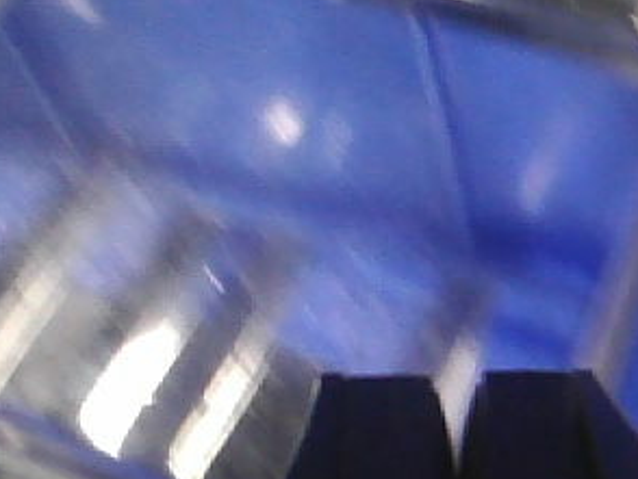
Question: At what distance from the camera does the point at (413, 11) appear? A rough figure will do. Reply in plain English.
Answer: From the lens, the point at (413, 11) is about 33cm away.

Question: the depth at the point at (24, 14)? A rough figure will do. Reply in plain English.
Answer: The z-distance from the camera to the point at (24, 14) is 39cm.

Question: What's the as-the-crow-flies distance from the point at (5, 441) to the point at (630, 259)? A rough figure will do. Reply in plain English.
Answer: Taking depth into account, the point at (5, 441) and the point at (630, 259) are 14cm apart.

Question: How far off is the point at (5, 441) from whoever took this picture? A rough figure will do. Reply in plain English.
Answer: In this image, the depth of the point at (5, 441) is roughly 25cm.

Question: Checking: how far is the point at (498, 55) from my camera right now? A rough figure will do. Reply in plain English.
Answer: The camera sees the point at (498, 55) at a depth of 33cm.

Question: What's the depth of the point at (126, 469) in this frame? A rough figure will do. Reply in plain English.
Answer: The depth of the point at (126, 469) is 22cm.

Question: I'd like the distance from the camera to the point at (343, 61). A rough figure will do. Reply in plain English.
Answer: The range from the camera to the point at (343, 61) is 34cm.

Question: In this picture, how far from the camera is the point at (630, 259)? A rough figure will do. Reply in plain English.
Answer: The point at (630, 259) sits 24cm from the camera.

